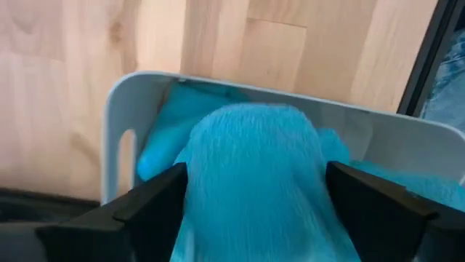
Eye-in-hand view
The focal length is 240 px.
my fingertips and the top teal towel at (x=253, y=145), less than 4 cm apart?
Yes.
